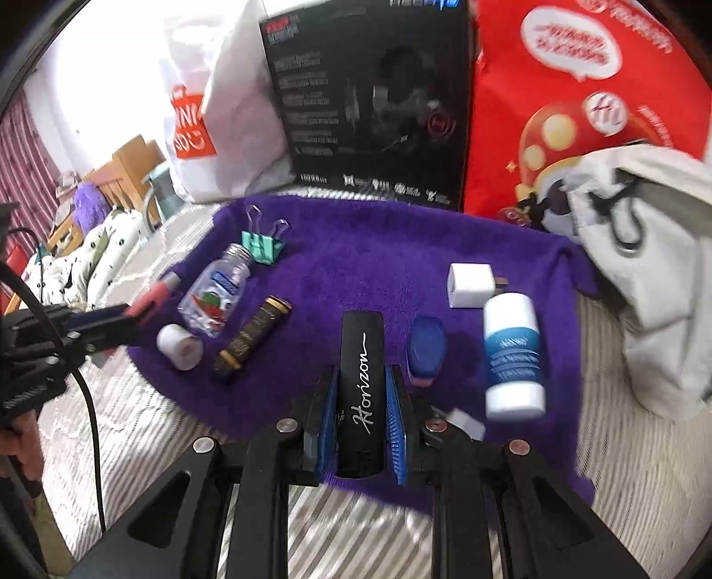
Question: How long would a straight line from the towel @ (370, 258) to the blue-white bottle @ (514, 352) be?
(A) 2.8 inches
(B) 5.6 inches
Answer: (B)

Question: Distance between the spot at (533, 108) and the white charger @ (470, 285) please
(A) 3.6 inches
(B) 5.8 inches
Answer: (B)

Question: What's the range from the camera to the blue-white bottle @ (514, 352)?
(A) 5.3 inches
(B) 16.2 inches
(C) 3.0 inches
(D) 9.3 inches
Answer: (A)

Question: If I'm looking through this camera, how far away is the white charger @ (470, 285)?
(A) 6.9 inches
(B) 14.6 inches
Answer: (A)

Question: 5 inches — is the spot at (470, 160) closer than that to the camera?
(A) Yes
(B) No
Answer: (B)

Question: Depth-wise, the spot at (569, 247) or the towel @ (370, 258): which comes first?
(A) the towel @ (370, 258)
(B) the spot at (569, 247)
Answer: (B)

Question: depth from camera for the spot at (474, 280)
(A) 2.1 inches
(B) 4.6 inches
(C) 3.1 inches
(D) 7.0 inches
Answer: (D)

